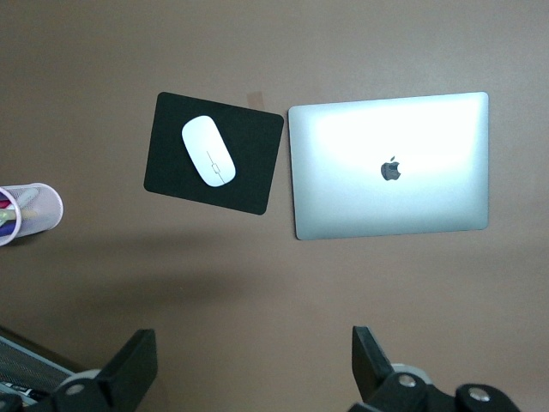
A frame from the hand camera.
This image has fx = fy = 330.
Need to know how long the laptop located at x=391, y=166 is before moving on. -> In real life, the laptop located at x=391, y=166 is about 30.5 cm long.
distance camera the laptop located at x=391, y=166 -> The laptop located at x=391, y=166 has a depth from the camera of 51.7 cm.
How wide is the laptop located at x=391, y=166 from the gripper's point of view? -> The real width of the laptop located at x=391, y=166 is roughly 21.0 cm.
